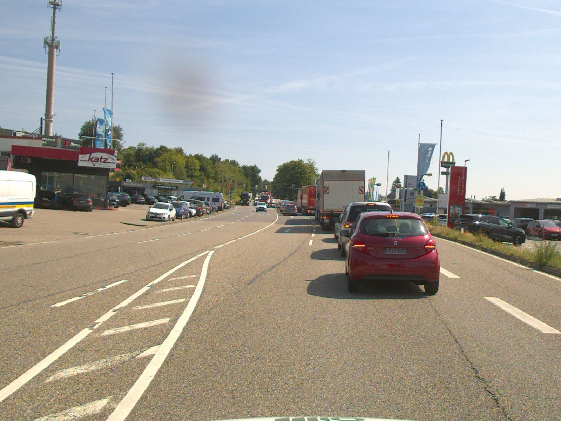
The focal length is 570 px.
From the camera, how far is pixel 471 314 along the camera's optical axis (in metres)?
8.34

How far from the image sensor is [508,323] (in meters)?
7.70

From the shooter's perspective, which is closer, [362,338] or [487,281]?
[362,338]

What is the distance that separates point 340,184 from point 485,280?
22.0m

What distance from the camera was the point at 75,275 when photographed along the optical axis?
12.6 meters

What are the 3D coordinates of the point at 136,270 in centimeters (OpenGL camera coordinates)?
(-343, -136, -1354)

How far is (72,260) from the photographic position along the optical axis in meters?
16.1

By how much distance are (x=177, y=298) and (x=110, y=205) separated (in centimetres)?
4810

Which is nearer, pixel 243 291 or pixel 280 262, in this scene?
pixel 243 291

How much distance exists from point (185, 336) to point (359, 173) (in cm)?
2833

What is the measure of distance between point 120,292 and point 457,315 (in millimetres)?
5780

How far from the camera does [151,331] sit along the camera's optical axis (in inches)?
277

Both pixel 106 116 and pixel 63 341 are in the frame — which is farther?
pixel 106 116

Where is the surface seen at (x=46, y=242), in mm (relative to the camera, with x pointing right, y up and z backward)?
(-9330, -1236, -22715)

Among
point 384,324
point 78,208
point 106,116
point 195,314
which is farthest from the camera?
point 106,116

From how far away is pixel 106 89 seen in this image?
197 ft

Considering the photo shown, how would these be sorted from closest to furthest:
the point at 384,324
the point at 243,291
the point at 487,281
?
1. the point at 384,324
2. the point at 243,291
3. the point at 487,281

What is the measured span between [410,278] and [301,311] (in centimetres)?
245

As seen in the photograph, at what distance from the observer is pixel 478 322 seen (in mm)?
7778

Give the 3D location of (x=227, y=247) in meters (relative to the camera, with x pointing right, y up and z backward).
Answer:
(-1.98, -1.32, -21.01)

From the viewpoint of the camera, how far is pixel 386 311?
8.54 m

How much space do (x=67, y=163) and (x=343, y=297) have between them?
4702cm

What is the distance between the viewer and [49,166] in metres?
51.4
